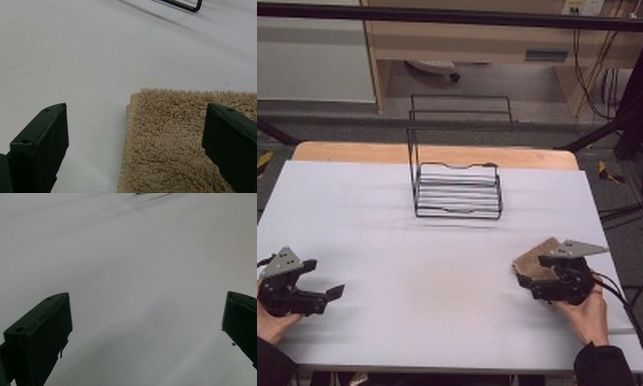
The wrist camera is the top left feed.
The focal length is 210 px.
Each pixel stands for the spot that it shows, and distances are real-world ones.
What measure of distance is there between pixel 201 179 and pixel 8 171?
85mm

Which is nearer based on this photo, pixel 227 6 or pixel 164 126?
pixel 164 126

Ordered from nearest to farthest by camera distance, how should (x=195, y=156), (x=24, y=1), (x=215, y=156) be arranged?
(x=215, y=156)
(x=195, y=156)
(x=24, y=1)

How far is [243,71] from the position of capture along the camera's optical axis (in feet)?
0.57

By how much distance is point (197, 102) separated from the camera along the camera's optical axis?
0.14 metres

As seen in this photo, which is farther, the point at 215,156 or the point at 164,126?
the point at 164,126

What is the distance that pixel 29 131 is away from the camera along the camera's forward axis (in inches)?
2.77

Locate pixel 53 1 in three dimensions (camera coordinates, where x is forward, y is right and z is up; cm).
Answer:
(25.3, -9.2, 11.6)

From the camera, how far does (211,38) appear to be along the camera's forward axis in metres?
0.20

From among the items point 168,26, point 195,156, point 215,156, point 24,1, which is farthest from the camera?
point 24,1

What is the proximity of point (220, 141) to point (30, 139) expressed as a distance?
0.07 metres

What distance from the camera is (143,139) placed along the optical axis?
0.430 ft

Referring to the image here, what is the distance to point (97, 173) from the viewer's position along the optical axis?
13.4 cm

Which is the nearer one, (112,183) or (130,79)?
(112,183)

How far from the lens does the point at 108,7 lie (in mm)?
238

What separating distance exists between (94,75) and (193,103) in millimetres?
86

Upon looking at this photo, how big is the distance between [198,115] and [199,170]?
0.04 meters

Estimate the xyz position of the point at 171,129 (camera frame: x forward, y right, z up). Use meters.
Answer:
(0.135, 0.028, -0.021)

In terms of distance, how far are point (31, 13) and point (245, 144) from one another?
256mm

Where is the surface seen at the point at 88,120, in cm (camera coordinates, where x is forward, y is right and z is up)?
(15.7, -3.0, -1.8)

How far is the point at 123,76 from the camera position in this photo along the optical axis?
0.588 ft

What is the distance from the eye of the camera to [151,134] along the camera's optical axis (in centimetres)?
13.3
